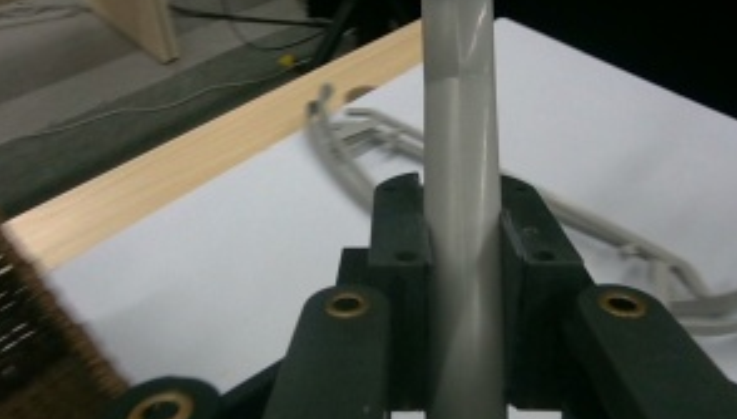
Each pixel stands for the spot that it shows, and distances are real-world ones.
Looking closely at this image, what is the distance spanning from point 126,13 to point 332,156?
5.360 feet

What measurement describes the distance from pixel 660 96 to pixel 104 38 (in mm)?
1892

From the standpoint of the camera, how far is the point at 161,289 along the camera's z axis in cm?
41.7

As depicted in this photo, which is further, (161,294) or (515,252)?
(161,294)

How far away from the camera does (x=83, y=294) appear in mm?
414

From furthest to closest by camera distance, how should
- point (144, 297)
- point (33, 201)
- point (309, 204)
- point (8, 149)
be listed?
point (8, 149) > point (33, 201) > point (309, 204) > point (144, 297)

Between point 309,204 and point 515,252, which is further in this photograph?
point 309,204

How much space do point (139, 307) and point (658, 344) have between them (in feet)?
1.318

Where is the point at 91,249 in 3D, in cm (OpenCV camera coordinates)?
(-21.6, 3.1, 44.2)

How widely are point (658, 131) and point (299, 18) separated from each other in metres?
1.718

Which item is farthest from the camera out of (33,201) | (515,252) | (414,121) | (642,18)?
(33,201)

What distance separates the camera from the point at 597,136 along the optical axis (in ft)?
1.782

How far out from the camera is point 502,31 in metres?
0.683

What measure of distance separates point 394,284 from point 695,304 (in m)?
0.394

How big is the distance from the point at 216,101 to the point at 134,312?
1.386m

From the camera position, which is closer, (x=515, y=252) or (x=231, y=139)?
(x=515, y=252)

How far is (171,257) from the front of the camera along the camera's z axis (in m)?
0.438

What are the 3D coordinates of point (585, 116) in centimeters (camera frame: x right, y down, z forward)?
(23.3, -10.0, 56.4)

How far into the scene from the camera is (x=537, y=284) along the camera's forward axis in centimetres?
7.8

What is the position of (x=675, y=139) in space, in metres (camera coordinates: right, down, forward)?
(0.319, -0.073, 0.540)

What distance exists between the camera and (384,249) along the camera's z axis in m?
0.084

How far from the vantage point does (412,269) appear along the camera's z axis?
0.079m

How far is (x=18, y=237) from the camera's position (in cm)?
47.5
